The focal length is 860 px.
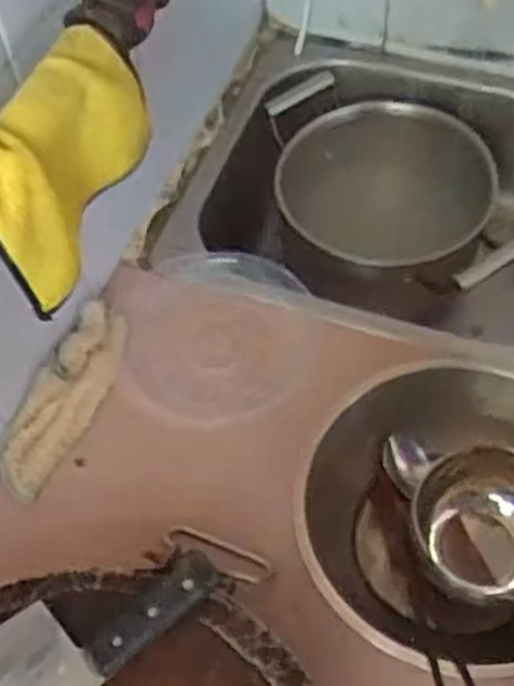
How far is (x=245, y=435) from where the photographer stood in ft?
2.286

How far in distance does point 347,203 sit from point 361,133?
2.85 inches

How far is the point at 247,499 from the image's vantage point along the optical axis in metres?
0.677

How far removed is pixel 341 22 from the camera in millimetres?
933

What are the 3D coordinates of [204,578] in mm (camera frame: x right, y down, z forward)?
(-35, 157, 560)

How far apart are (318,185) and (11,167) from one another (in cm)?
50.2

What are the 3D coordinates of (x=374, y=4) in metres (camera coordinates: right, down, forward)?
(0.122, -0.348, 0.920)

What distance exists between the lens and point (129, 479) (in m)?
0.693

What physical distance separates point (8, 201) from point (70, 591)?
26.9cm

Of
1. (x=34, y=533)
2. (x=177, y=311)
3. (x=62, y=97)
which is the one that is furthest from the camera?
(x=177, y=311)

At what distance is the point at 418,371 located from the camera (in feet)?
2.097

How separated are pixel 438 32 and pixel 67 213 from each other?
0.523m

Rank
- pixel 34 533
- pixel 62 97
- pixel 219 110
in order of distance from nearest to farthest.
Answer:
pixel 62 97
pixel 34 533
pixel 219 110

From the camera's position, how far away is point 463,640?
61.2cm

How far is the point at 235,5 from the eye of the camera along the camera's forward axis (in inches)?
34.73

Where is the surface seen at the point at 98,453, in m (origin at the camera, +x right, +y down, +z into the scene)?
(-0.131, 0.092, 0.706)

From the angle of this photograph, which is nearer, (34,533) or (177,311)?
(34,533)

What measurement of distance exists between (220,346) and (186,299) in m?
0.058

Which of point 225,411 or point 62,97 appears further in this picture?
point 225,411

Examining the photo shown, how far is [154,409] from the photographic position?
28.35 inches

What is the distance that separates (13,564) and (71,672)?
14.7cm

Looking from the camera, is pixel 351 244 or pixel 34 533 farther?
pixel 351 244

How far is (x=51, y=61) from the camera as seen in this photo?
507 millimetres
